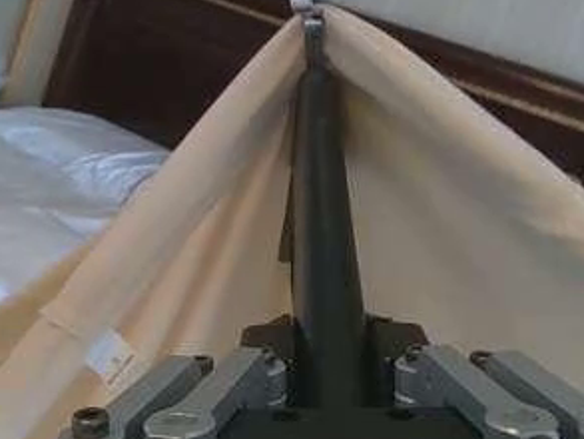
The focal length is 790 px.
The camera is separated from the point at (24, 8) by 2515mm.
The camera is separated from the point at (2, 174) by 1464mm.
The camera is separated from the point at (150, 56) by 2249mm.
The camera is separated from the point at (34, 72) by 2497mm.
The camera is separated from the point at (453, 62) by 1865mm.
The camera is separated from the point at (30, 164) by 1631mm.
